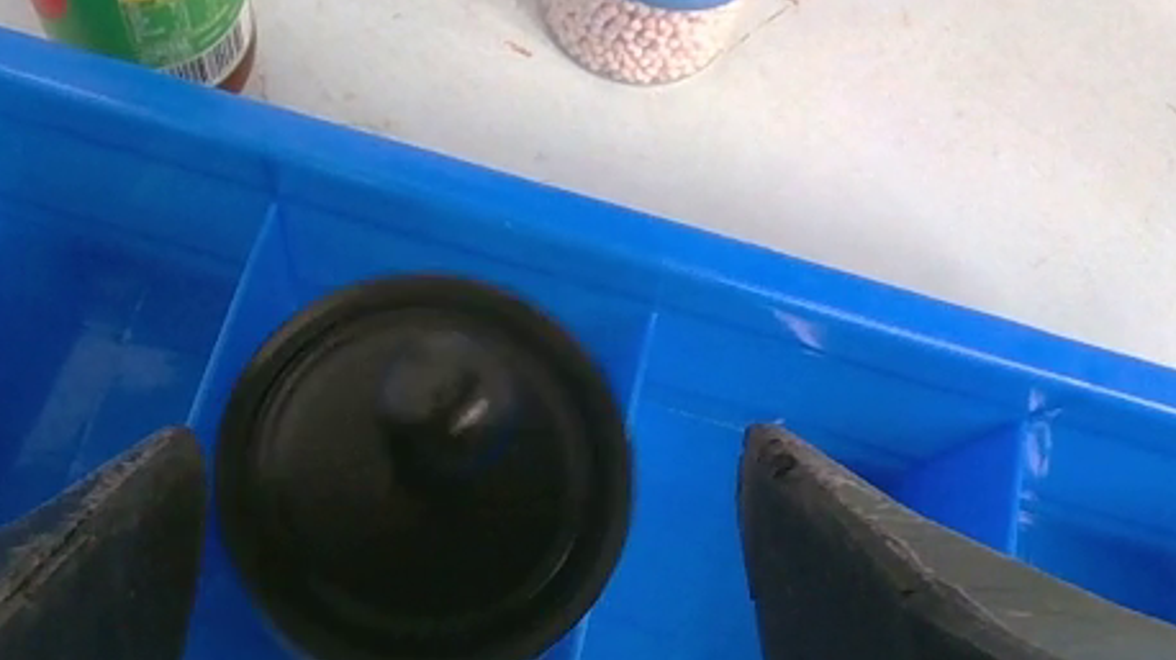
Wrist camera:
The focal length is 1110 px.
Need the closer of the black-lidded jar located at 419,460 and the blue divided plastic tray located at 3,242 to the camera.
the black-lidded jar
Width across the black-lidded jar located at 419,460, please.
0.06 m
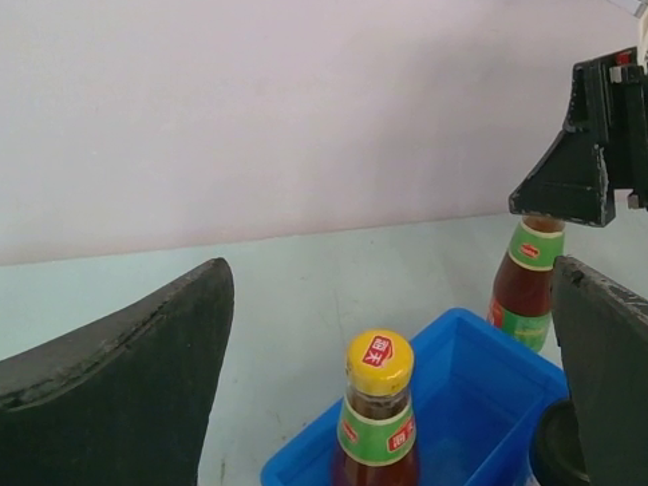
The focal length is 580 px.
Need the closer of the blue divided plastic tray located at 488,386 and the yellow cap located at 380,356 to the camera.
the yellow cap
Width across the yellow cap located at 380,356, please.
0.03 m
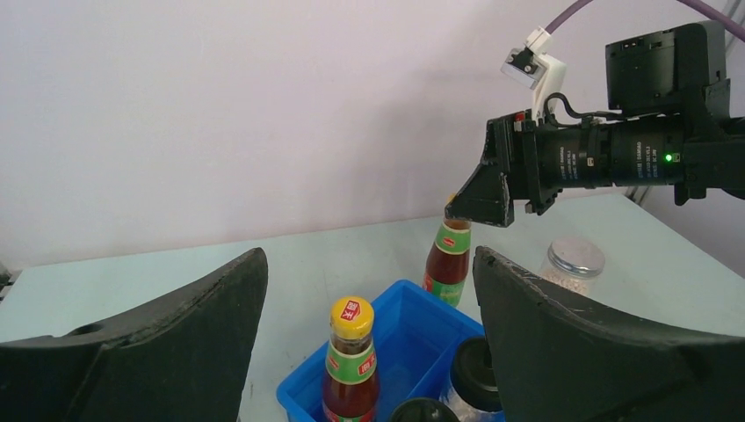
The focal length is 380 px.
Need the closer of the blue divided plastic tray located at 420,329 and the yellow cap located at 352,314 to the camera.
the yellow cap
